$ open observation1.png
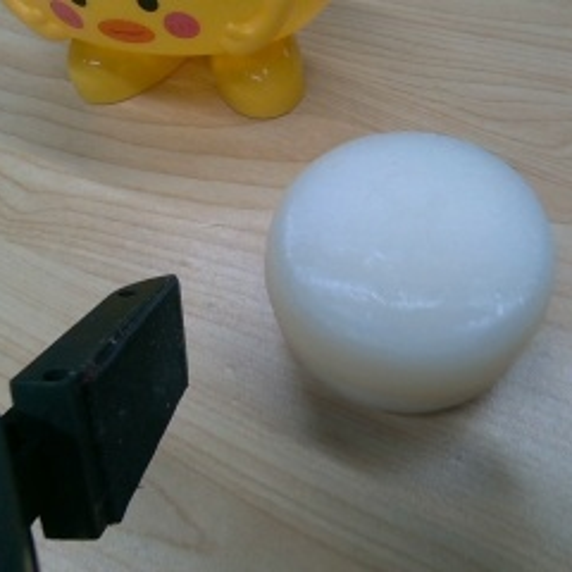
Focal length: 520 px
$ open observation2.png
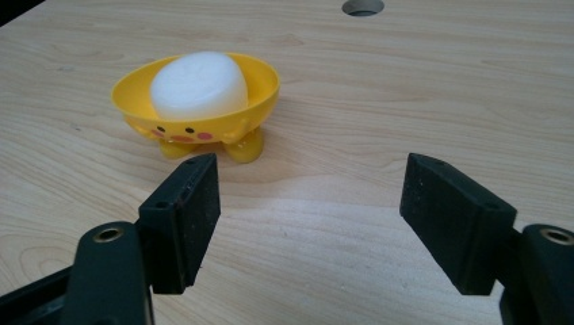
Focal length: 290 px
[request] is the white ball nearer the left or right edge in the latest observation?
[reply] Left
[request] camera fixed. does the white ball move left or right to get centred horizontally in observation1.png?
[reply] Left
